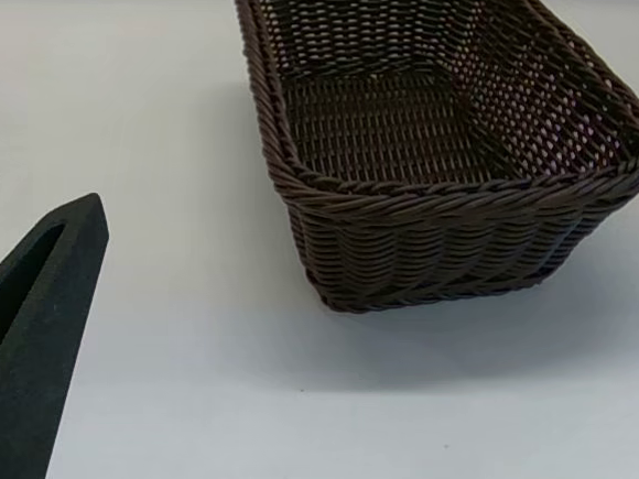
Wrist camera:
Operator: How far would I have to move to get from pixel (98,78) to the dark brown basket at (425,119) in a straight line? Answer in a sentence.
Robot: A string stretched from pixel (98,78) to the dark brown basket at (425,119) would measure 11.3 in.
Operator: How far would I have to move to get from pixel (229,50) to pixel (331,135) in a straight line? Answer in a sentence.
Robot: A string stretched from pixel (229,50) to pixel (331,135) would measure 8.0 in.
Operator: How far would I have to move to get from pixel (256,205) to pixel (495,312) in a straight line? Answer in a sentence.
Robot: A string stretched from pixel (256,205) to pixel (495,312) would measure 6.7 in.
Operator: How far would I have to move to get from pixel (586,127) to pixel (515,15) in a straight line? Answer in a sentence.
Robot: A string stretched from pixel (586,127) to pixel (515,15) would measure 4.9 in.
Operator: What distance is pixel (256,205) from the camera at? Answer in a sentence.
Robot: Measured from the camera, pixel (256,205) is 19.2 in away.
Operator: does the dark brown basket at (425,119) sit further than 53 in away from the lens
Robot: No.
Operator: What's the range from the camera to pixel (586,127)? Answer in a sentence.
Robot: The distance from the camera to pixel (586,127) is 17.1 in.
